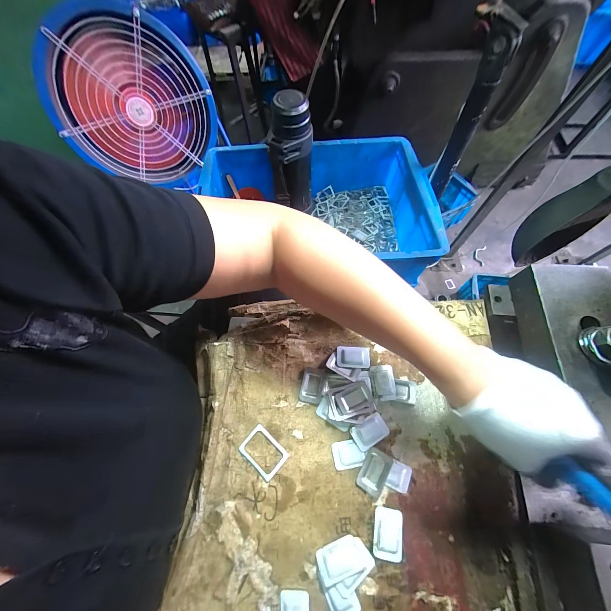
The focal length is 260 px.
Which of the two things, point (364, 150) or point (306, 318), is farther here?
point (364, 150)

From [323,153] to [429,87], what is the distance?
0.748 m

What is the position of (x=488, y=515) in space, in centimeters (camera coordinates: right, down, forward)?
(17.9, 20.6, 25.5)

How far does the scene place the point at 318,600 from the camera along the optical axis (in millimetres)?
242

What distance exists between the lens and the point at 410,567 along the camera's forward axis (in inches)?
9.62

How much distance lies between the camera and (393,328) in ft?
0.649

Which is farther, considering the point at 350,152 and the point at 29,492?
the point at 350,152

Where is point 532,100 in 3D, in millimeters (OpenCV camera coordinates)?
(945, -851, 1083)

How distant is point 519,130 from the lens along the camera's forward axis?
1195 millimetres

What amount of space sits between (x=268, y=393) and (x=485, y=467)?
0.802 feet

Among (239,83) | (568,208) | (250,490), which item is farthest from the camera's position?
(239,83)

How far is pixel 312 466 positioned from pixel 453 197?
1.515m

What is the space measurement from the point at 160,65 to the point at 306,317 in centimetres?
88.1

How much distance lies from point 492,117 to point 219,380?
5.279 ft

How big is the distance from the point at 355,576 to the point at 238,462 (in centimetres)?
15.1

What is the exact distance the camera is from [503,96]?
1.130 m

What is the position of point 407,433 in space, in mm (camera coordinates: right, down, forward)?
(113, 142, 289)

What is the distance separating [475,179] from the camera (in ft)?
4.617

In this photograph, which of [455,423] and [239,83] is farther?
[239,83]

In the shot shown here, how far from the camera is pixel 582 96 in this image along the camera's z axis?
626 millimetres

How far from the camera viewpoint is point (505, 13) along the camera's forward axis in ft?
1.295

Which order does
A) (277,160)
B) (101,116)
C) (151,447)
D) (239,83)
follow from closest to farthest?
(151,447) < (277,160) < (101,116) < (239,83)

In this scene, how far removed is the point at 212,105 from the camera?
2.854ft
